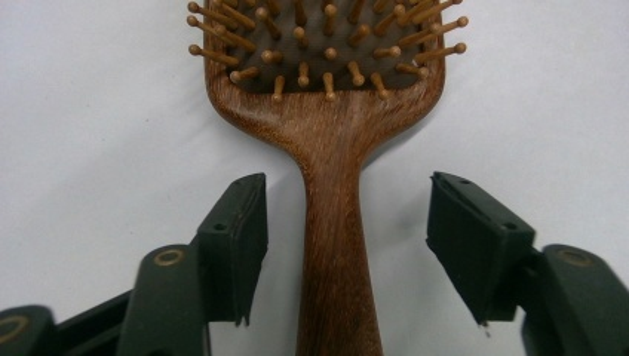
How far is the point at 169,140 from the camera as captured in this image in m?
0.12

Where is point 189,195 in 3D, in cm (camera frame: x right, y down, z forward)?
(-4.5, 0.6, 11.6)

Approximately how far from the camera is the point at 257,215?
8.3cm

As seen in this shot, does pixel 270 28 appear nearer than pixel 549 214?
Yes

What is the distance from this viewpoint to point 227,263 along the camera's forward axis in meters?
0.07

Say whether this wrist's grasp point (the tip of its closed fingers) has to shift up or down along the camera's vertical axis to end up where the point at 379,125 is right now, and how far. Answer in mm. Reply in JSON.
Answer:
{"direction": "up", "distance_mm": 22}

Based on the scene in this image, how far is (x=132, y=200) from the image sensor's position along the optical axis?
0.12m

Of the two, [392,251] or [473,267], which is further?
[392,251]

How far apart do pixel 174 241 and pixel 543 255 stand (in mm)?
108

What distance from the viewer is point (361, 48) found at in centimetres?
8.7

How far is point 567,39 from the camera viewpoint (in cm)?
12.8

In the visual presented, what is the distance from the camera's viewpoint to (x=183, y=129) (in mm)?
120

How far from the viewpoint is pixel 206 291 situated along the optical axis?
0.06m

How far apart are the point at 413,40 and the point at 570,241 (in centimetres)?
9.3

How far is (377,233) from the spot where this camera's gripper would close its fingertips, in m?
0.02

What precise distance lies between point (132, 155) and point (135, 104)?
2.0 cm

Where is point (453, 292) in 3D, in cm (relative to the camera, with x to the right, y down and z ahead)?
(4.8, 4.0, 11.1)

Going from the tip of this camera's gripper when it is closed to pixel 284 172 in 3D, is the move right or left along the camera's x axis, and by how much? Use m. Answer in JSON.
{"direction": "left", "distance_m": 0.021}

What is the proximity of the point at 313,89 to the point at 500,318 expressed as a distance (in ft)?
0.24

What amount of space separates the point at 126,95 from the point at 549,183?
0.16 m

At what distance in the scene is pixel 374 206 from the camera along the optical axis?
0.12 meters

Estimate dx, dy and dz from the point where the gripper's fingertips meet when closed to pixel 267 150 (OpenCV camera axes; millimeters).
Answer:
(-27, -18, 5)

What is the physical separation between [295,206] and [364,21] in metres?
0.06

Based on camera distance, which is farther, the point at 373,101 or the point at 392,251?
the point at 392,251

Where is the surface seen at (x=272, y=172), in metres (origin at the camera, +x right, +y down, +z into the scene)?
(-0.016, -0.002, 0.118)
